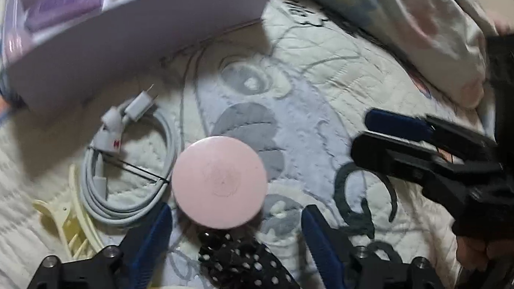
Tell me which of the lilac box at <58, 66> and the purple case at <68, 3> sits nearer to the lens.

The lilac box.

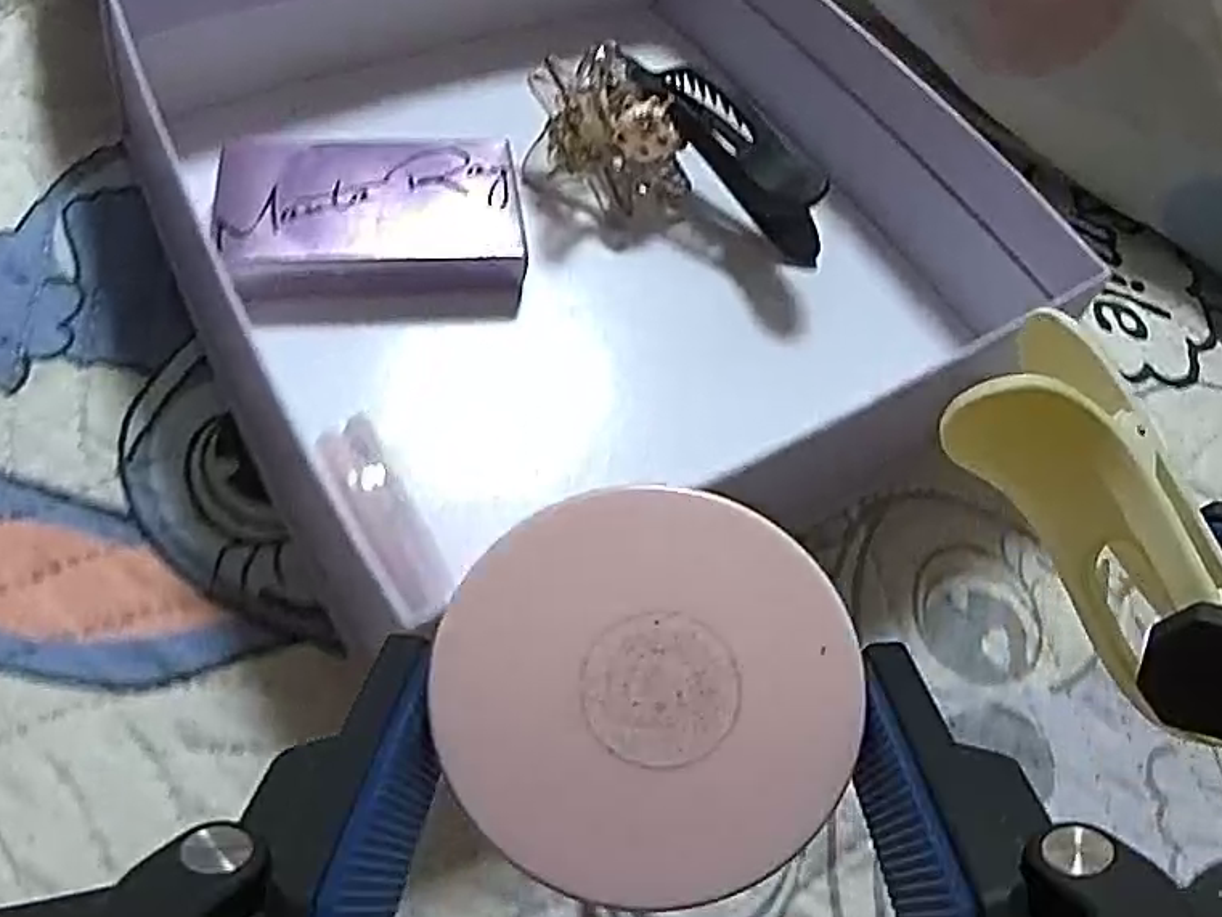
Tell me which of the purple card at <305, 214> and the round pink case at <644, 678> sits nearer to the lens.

The round pink case.

